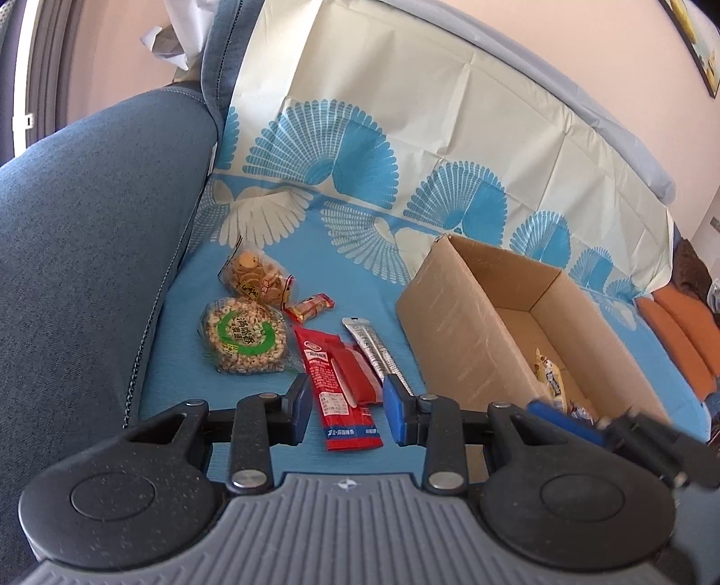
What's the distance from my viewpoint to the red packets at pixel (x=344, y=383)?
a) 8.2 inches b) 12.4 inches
b)
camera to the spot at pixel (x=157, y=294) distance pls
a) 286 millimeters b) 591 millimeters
a)
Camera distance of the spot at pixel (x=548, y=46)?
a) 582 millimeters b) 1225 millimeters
a)
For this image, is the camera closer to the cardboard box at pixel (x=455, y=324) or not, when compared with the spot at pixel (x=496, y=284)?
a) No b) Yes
b)
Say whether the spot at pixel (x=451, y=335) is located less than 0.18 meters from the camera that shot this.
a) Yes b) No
b)
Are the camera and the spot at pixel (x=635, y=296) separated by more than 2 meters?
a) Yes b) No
b)
